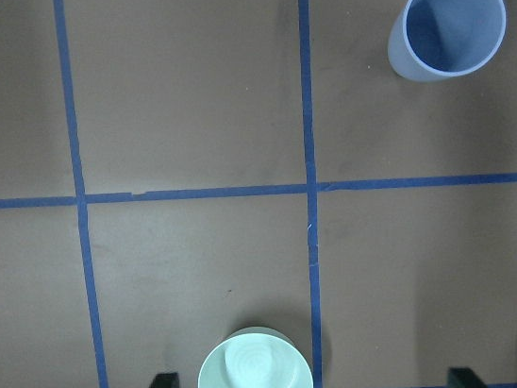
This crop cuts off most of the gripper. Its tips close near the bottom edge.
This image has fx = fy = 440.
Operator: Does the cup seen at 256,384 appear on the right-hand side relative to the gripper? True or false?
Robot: false
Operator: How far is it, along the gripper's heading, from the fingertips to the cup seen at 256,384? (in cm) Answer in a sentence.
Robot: Only counting the approach direction, the cup seen at 256,384 is forward of the fingertip plane by 32.3cm.
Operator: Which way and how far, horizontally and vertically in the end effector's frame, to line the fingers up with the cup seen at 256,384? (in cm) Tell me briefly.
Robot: You'd move 3.9cm to the left and 15.7cm down.
